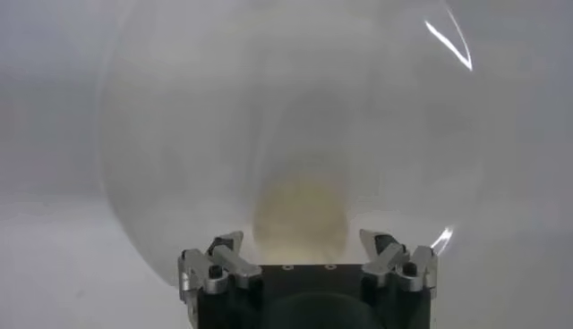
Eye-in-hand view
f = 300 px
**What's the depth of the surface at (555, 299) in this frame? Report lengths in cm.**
About 31.4cm.

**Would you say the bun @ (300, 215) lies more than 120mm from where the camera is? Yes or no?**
Yes.

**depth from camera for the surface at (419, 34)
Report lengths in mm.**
About 249mm.

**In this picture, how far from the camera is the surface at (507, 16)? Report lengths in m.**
About 0.277m.

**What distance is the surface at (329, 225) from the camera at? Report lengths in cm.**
About 25.5cm.

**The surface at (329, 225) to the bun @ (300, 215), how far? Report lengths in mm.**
About 28mm.

